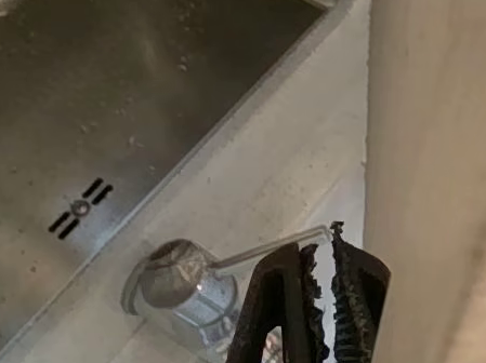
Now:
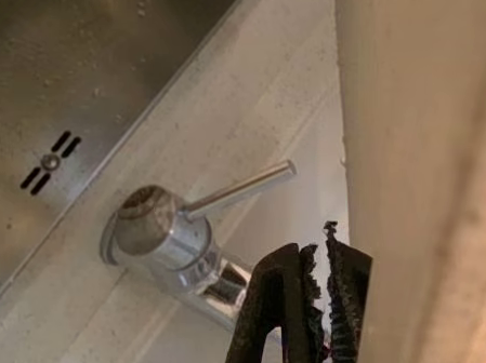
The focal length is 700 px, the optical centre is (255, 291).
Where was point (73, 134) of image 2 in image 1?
[104, 182]
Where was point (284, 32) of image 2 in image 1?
[319, 97]
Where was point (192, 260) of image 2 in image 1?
[216, 318]
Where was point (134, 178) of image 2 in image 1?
[162, 231]
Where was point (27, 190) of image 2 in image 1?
[55, 234]
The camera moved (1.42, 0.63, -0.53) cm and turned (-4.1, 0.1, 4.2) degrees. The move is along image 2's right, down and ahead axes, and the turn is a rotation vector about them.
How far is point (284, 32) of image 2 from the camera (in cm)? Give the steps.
Match in image 1: (319, 97)
Lens distortion: small
Corrected for the turn = (319, 97) rotated by (4.1, -0.1, -4.2) degrees = (303, 38)
Parallax in x = 303 - 284 = 19 px
Pixels from centre = 303 - 255 = 48 px
Depth = (focal length · move right - pixels from centre · move ahead) / parallax = (700 · 1.42 - 48 · (-0.53)) / 19 = (994 - (-25.44)) / 19 = 1019.44 / 19 = 53.7 cm
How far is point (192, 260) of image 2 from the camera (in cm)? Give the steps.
Match in image 1: (216, 318)
Lens distortion: small
Corrected for the turn = (216, 318) rotated by (4.1, -0.1, -4.2) degrees = (215, 271)
Parallax in x = 215 - 192 = 23 px
Pixels from centre = 215 - 255 = -40 px
Depth = (focal length · move right - pixels from centre · move ahead) / parallax = (700 · 1.42 - (-40) · (-0.53)) / 23 = (994 - 21.2) / 23 = 972.8 / 23 = 42.3 cm
